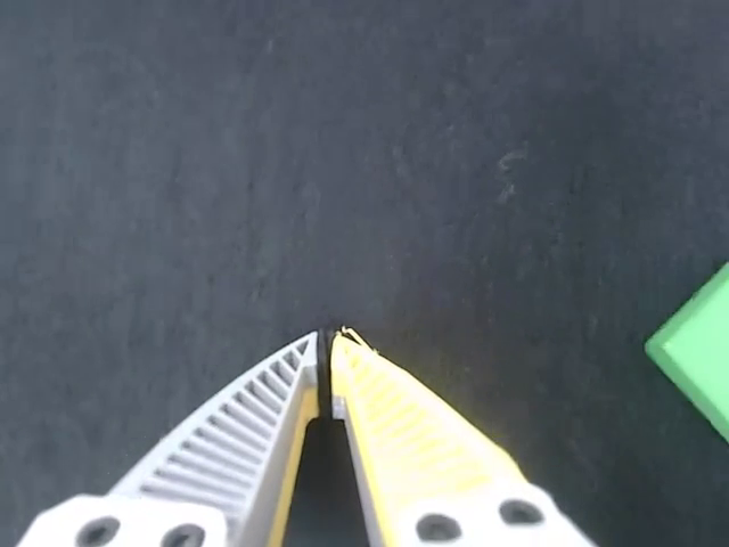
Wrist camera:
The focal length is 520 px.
The surface at <578, 230> is how far from the surface at <109, 215>, in cm? Number only.
Answer: 11
camera to the surface at <720, 358> distance pls
Answer in cm. Number only.
Answer: 11
What distance separates the surface at <265, 466> from the surface at <720, 358>, in cm? Number only.
Answer: 10
At what distance from the camera does the surface at <677, 500> appear, in cm? Number only.
Answer: 12
For this image, determine the depth of the surface at <408, 141>. Answer in cm. Number only.
Answer: 13
Q: distance between the surface at <677, 500> and the surface at <408, 141>, in cm? Number only.
Answer: 10
Camera distance of the surface at <578, 230>, in cm? Number only.
Answer: 12
quick check: the surface at <265, 466> or the surface at <109, 215> closer to cam?
Answer: surface at <265, 466>
